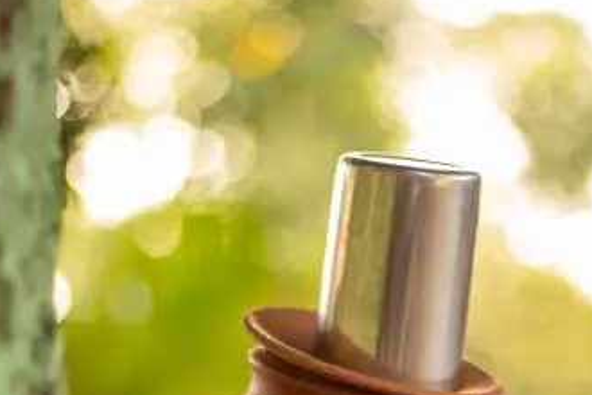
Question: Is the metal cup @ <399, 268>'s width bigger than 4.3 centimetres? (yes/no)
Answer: Yes

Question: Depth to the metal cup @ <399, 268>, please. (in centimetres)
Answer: 138.0

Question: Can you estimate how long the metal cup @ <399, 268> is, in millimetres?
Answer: 110

